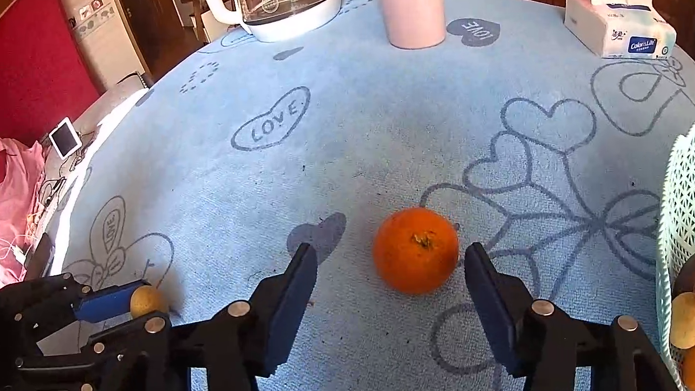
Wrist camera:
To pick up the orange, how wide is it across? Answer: Maybe 3.8 cm.
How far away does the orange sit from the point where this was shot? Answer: Roughly 12.1 cm.
